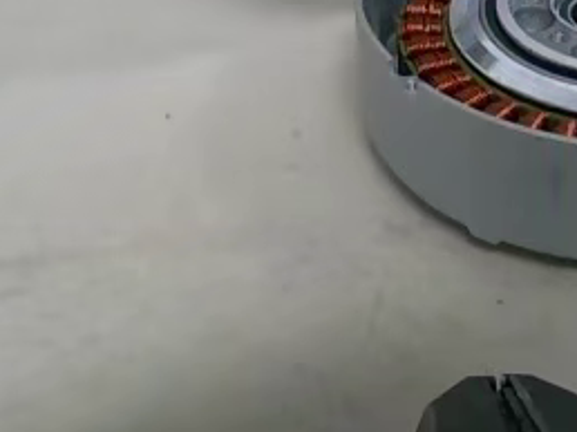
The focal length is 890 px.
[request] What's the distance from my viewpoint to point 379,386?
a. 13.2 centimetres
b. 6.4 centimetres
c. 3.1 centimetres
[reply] a
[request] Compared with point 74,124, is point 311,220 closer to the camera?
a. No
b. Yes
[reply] b
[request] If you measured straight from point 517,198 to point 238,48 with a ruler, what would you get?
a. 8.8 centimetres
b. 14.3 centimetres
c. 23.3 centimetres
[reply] a
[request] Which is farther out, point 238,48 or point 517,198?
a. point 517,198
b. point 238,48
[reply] b
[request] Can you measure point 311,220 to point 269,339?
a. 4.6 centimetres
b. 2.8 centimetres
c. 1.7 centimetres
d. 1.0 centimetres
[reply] b
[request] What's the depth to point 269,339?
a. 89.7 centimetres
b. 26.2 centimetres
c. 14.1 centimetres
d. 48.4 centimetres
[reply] c
